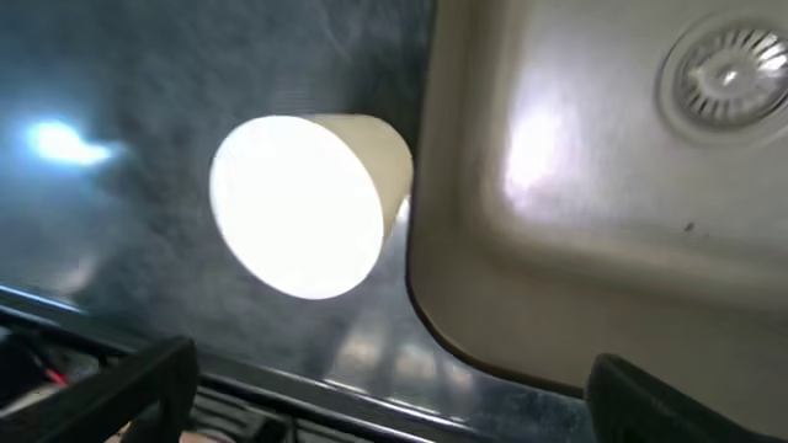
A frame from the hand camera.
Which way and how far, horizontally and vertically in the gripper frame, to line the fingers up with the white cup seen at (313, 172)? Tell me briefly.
You'd move 2.9 cm to the left and 2.7 cm up.
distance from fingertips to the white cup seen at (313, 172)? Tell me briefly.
7.2 cm in a straight line.
